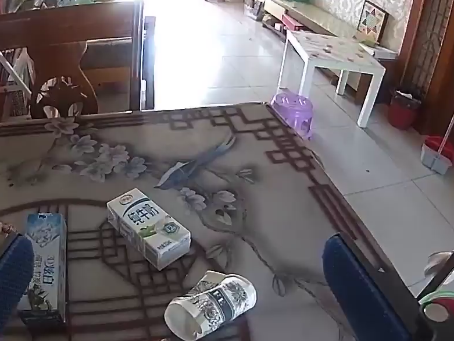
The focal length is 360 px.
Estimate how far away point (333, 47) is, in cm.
217.5
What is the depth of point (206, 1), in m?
4.742
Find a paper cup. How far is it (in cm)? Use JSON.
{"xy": [220, 298], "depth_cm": 34.6}
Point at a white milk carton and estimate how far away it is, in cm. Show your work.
Position in the image: (139, 219)
Edge pixels: (113, 200), (181, 257)
Apparent size = √((181 − 113)² + (257 − 200)²) = 89 px
Physical size ≈ 11.6 cm
Depth = focal length × physical size / apparent size = 360 × 11.6 / 89 = 46.9 cm
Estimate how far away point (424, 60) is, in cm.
208.7
